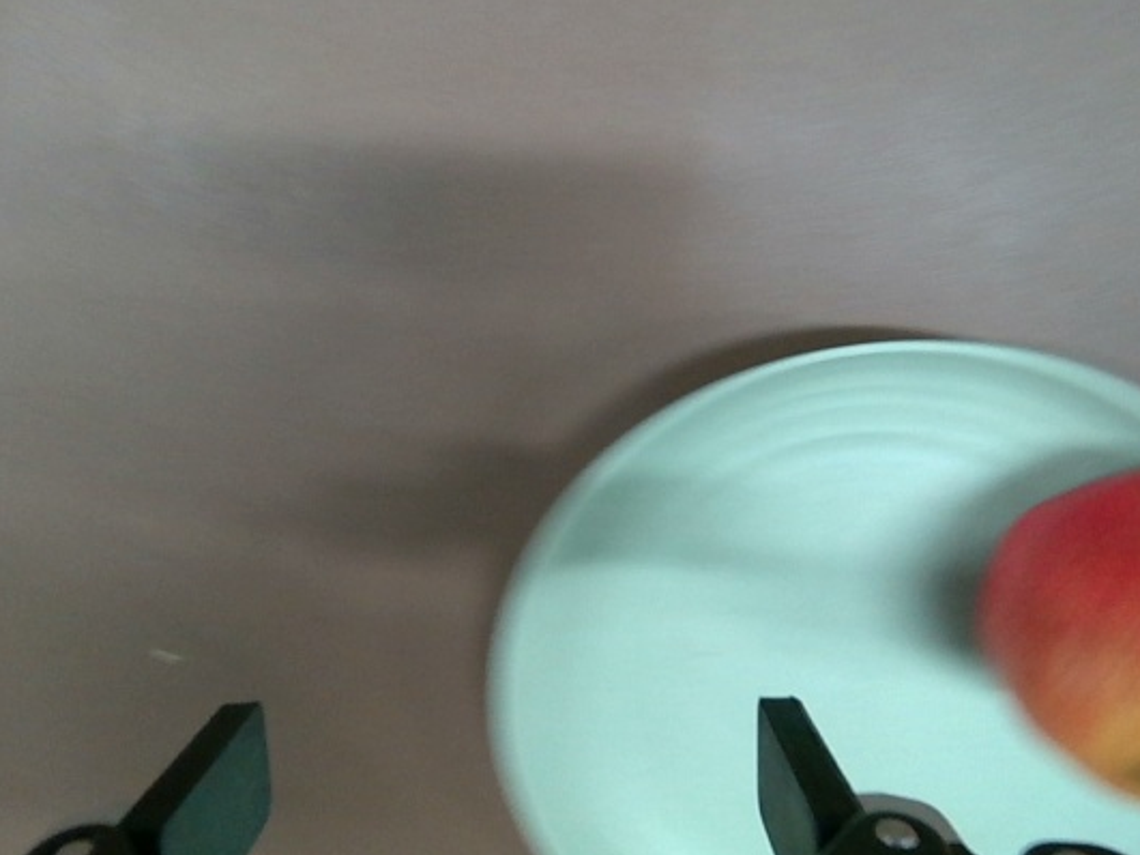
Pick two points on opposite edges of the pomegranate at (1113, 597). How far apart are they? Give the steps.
Physical size ~ 7.4 cm
Edge pixels: (1113, 477), (1113, 785)
Apparent size = 785 - 477 = 308 px
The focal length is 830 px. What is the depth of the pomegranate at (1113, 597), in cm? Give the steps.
Depth = focal length * physical size / apparent size = 830 * 7.4 / 308 = 19.9 cm
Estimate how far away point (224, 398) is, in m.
0.274
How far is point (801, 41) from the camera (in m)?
0.224
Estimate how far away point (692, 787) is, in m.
0.272
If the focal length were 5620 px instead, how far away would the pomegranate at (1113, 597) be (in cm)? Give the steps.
Depth = focal length * physical size / apparent size = 5620 * 7.4 / 308 = 135.0 cm
